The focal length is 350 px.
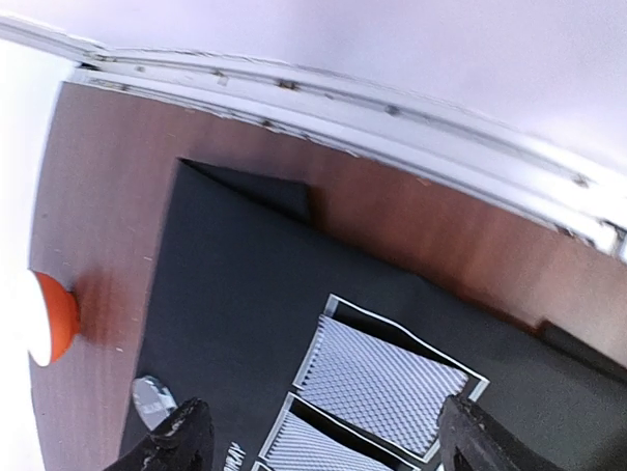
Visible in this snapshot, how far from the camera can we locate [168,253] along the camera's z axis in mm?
247

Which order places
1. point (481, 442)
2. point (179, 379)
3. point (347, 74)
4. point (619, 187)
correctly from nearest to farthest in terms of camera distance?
point (481, 442), point (619, 187), point (347, 74), point (179, 379)

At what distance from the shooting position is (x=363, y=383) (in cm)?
19.0

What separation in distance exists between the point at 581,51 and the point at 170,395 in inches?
13.90

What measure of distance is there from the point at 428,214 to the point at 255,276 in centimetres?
10.8

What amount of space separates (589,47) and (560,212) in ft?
0.300

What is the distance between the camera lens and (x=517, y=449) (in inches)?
2.24

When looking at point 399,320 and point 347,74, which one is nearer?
point 399,320

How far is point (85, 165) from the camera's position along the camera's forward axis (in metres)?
0.346

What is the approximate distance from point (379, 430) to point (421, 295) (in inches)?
3.44

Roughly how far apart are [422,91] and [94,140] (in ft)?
1.125

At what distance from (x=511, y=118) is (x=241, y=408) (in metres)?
0.267

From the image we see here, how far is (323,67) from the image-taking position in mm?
245

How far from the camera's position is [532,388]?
14.2 centimetres

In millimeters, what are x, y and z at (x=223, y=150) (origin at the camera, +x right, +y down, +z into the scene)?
(-65, -61, 244)

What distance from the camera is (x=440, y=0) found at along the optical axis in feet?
0.353

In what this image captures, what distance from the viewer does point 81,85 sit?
0.365m

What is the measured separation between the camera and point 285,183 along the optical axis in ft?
0.680

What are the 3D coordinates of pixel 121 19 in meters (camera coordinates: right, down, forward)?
(-0.180, -0.200, 0.252)

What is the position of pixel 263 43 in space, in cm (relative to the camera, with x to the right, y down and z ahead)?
(-3.8, -14.5, 23.7)

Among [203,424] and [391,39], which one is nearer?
[203,424]

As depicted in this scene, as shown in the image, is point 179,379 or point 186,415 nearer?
point 186,415

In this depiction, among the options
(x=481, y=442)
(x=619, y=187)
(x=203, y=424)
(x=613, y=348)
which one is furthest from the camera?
(x=619, y=187)
